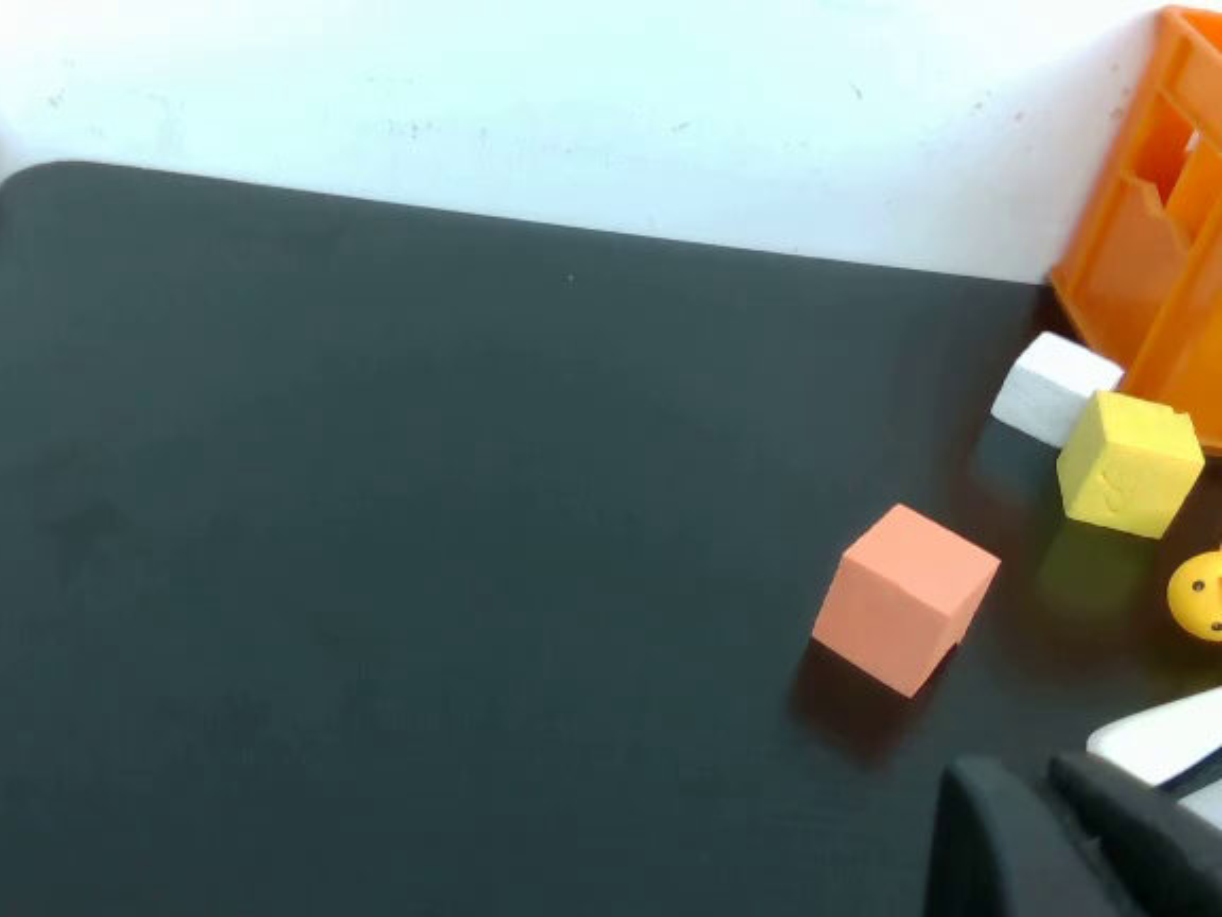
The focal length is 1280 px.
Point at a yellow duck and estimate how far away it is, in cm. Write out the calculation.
Location: (1195, 584)
Edge pixels: (1194, 557), (1194, 635)
Apparent size = 635 - 557 = 78 px
Real size ≈ 2.6 cm
Depth = focal length × real size / apparent size = 1280 × 2.6 / 78 = 42.7 cm
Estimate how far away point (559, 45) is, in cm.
55.1
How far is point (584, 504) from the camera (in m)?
0.445
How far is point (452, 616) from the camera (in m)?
0.394
